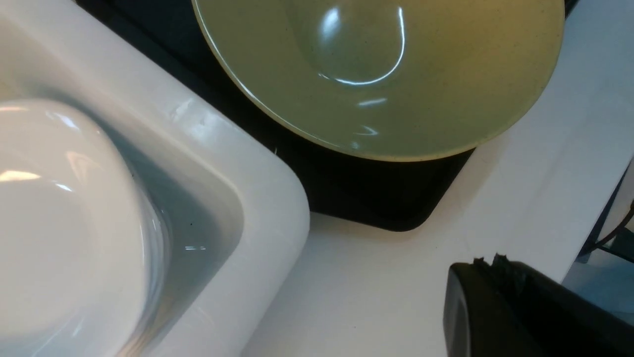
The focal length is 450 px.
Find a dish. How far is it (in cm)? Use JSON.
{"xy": [395, 80], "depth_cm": 32.4}
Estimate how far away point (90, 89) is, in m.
0.17
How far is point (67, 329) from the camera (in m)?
0.20
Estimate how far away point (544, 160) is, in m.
0.34
